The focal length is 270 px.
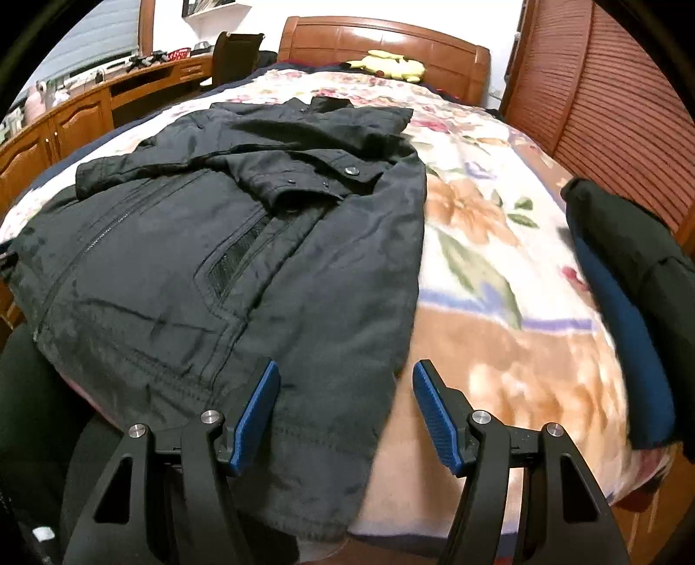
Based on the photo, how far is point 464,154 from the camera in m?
0.42

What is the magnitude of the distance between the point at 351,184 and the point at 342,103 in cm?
35.6

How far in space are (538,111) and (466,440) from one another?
140.0cm

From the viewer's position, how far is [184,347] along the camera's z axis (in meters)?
0.12

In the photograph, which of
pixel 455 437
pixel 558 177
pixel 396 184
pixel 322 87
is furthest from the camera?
pixel 322 87

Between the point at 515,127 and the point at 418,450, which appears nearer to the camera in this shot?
the point at 418,450

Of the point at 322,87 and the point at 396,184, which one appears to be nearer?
the point at 396,184

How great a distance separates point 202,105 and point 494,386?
901mm

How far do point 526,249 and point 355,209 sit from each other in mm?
183

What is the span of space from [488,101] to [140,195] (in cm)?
213.5

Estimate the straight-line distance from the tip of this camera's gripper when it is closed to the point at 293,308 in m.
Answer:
0.04

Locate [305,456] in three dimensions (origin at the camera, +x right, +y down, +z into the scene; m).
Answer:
(-0.015, 0.062, 0.094)

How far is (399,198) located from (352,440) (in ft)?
0.62

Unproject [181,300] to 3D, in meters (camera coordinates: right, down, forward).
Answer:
(-0.086, 0.002, 0.128)

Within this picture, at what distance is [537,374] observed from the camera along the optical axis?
135 mm

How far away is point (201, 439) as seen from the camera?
0.06m

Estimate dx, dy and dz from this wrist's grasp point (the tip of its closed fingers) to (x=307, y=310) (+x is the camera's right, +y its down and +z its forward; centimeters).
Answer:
(-2.0, -3.0, 1.0)

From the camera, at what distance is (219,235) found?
0.17 meters

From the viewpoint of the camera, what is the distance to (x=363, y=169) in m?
0.25

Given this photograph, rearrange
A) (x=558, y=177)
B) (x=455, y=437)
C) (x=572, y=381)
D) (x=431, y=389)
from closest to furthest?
(x=455, y=437)
(x=431, y=389)
(x=572, y=381)
(x=558, y=177)

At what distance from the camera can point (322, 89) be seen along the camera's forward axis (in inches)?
31.28

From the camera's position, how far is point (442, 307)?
16.2cm

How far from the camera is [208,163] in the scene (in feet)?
0.79

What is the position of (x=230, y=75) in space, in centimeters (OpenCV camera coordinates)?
(-61.0, -118.4, 101.8)

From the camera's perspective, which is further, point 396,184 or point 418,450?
point 396,184

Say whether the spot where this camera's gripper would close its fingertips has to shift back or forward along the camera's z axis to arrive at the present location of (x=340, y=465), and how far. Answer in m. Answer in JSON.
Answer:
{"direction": "back", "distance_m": 0.036}

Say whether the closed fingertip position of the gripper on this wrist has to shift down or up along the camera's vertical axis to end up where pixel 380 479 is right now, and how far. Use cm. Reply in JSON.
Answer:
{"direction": "down", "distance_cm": 3.8}
